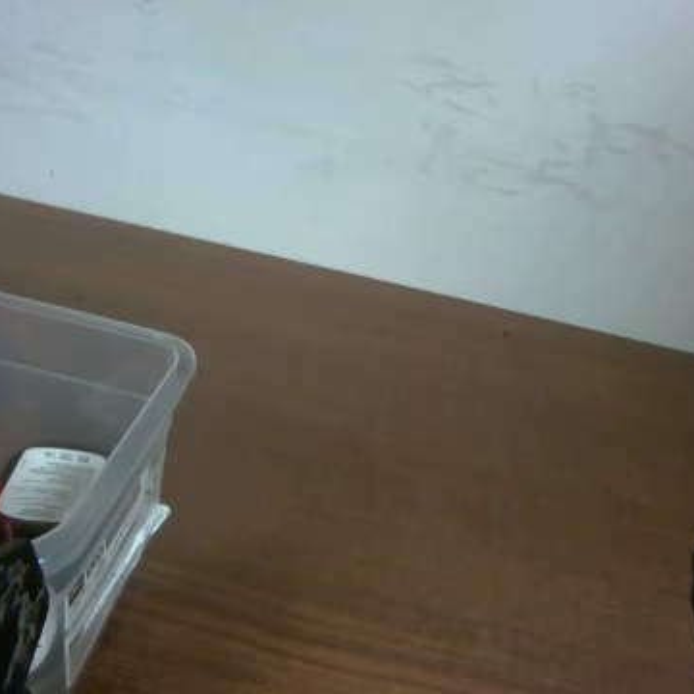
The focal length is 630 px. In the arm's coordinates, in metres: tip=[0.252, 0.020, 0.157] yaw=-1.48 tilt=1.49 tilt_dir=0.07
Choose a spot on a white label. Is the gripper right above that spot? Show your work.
White label: pixel (54, 473)
Where the gripper would land: below the image
Gap right in the image ≈ -0.102 m
Gap up in the image ≈ 0.137 m
Image right, in the arm's axes = (cos(yaw), sin(yaw)) = (cos(-1.48), sin(-1.48)) = (0.091, -0.996)
Image up, in the arm's axes = (-sin(yaw), cos(yaw)) = (0.996, 0.091)
Move = gap right * image right + gap up * image up = -0.102 * (0.091, -0.996) + 0.137 * (0.996, 0.091) = (0.127, 0.114) m
Target = tip + move = (0.252, 0.020) + (0.127, 0.114) = (0.379, 0.134) m
Length of the move = sqrt(0.127^2 + 0.114^2) = 0.171 m
Lined up (within 0.02 m)? 0.171 >= 0.02, so no
